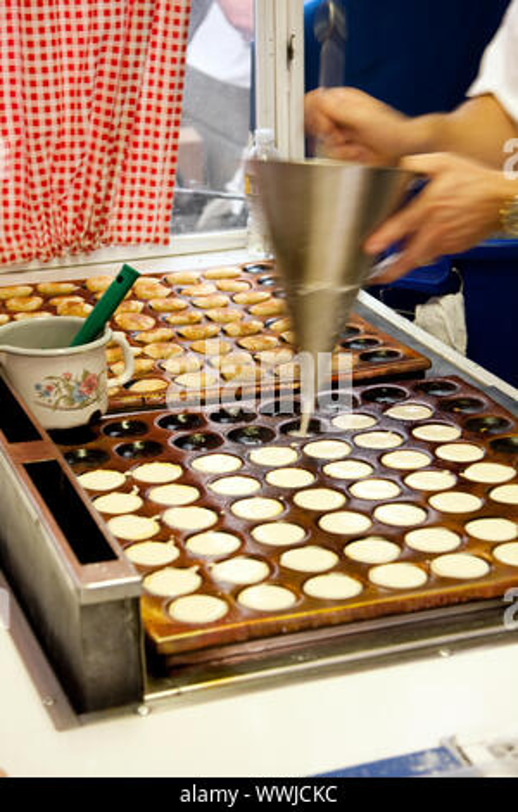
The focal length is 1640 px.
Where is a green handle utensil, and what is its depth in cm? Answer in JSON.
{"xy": [106, 306], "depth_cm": 152.8}
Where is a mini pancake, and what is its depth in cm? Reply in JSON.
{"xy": [332, 588], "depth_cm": 128.3}
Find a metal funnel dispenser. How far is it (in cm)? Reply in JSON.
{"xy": [325, 237], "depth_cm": 123.1}
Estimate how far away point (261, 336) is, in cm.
187.0
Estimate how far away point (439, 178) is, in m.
1.370
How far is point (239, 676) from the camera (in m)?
1.209
